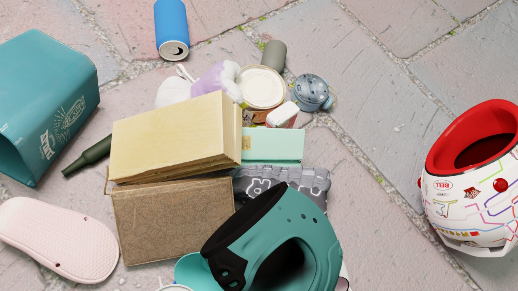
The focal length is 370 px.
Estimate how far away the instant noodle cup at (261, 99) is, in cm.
85.2
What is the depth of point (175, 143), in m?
0.66
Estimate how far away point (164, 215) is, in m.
0.65
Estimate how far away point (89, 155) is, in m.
0.73
